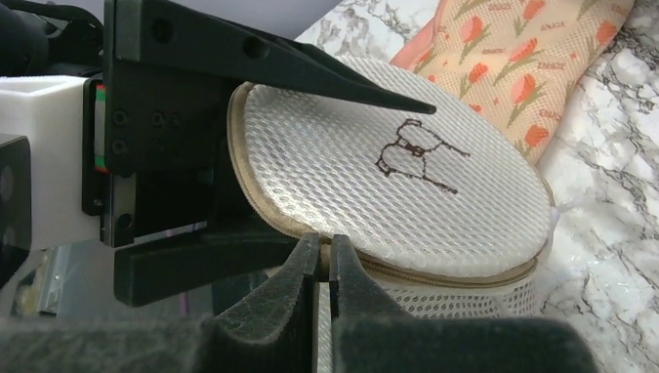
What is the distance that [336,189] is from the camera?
0.165 metres

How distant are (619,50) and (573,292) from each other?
216mm

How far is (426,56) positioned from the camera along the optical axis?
18.02 inches

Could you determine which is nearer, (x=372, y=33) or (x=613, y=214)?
(x=613, y=214)

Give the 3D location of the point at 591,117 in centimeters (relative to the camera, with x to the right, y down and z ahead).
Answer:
(21.9, -5.8, 34.3)

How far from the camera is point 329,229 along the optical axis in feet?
0.506

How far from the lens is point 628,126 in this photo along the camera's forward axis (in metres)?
0.323

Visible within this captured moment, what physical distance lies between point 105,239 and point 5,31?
0.096 m

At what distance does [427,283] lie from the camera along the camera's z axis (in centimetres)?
16.4

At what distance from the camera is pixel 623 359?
26.3 cm

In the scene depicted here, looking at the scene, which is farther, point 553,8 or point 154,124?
point 553,8

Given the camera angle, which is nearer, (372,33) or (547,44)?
(547,44)

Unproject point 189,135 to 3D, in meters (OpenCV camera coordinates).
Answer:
(-0.053, -0.020, 0.164)

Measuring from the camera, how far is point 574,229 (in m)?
0.315

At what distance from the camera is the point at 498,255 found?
17.5 centimetres

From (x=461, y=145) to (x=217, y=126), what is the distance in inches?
4.86

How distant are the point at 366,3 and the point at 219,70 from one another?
517mm
